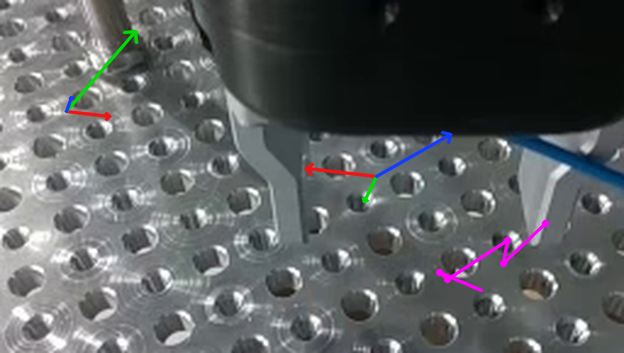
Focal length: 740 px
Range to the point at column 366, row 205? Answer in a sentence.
I'd say 200 millimeters.
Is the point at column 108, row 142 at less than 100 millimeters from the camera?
Nope.
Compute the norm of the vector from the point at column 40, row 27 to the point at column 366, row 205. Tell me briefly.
Roughly 129 millimeters in a straight line.
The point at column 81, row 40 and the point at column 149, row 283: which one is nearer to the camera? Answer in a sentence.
The point at column 149, row 283 is closest.
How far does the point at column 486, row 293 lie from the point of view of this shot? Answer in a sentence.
The point at column 486, row 293 sits about 181 millimeters away.
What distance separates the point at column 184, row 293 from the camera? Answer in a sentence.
Its depth is about 186 millimeters.
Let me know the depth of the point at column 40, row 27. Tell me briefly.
Around 252 millimeters.
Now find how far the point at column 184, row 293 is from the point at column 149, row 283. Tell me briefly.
Estimated: 10 millimeters.
